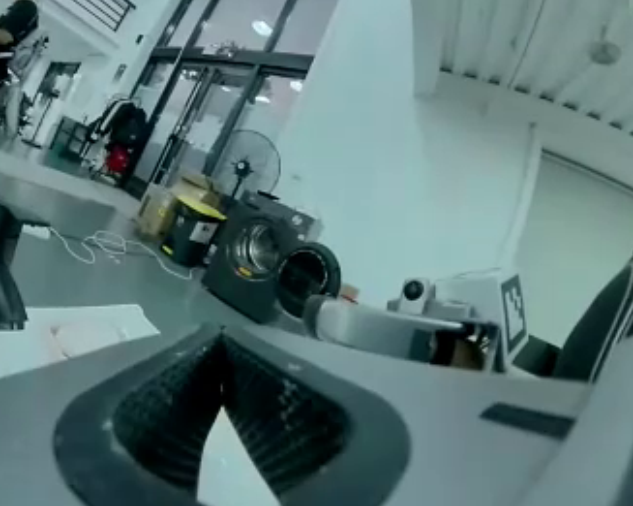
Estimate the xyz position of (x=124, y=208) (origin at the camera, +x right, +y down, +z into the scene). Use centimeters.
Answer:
(-218.3, -43.8, 285.4)

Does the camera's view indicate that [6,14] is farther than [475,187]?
No

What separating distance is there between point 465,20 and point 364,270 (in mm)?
2143

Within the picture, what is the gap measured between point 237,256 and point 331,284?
814 millimetres

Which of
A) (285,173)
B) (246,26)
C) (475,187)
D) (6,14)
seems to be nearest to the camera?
(6,14)

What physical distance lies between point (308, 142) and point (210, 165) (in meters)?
1.403

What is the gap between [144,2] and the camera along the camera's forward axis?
11.752 feet

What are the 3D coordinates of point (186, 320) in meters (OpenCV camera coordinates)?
(-0.731, 0.429, 1.629)

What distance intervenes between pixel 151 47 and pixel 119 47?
828mm

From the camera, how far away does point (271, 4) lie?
3295mm

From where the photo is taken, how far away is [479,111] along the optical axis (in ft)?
8.101

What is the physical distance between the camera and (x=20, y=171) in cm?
180.9

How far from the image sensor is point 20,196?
1.446 m

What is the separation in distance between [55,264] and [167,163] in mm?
2839

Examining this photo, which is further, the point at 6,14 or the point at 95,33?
the point at 95,33

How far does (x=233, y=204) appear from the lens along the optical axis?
2.974m

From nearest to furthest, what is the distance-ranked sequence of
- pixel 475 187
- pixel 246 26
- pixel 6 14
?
pixel 6 14 → pixel 475 187 → pixel 246 26

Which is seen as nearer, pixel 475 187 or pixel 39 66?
pixel 475 187

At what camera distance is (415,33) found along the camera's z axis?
181.4 cm

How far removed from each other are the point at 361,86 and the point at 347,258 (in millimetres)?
1700

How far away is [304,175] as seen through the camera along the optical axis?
2.866 m

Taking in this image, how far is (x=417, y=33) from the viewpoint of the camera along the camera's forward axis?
181.3 centimetres

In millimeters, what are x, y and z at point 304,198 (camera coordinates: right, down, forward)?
(-101, -522, 2866)
